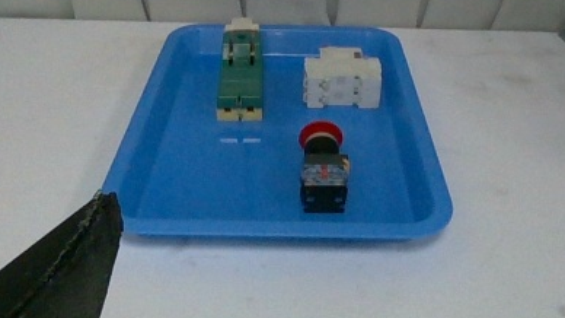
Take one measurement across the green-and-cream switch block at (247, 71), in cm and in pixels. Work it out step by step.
True size ≈ 4.2 cm
Opposite edges: (220, 71), (262, 71)
Size in the image = 262 - 220 = 42 px
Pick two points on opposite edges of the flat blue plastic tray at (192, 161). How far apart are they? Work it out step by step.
True size ≈ 25.8 cm
Opposite edges: (126, 130), (429, 135)
Size in the image = sqrt((429 - 126)^2 + (135 - 130)^2) = 303 px
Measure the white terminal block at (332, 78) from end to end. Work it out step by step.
True size ≈ 7.5 cm
Opposite edges: (305, 78), (380, 78)
Size in the image = 380 - 305 = 75 px
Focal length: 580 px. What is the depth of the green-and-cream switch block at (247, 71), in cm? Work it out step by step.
Distance = focal length * true size / size in the image = 580 * 4.2 / 42 = 58.0 cm
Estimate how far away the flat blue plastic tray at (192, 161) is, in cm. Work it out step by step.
Distance = focal length * true size / size in the image = 580 * 25.8 / 303 = 49.4 cm
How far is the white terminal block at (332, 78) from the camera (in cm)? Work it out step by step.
Distance = focal length * true size / size in the image = 580 * 7.5 / 75 = 58.0 cm
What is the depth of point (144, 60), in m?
0.664
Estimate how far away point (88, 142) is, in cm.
53.5
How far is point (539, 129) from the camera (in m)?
0.564
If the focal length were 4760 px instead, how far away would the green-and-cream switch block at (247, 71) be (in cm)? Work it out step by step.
Distance = focal length * true size / size in the image = 4760 * 4.2 / 42 = 476.0 cm
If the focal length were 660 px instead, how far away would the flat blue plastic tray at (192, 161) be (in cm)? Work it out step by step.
Distance = focal length * true size / size in the image = 660 * 25.8 / 303 = 56.2 cm
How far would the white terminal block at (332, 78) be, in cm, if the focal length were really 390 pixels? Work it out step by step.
Distance = focal length * true size / size in the image = 390 * 7.5 / 75 = 39.0 cm
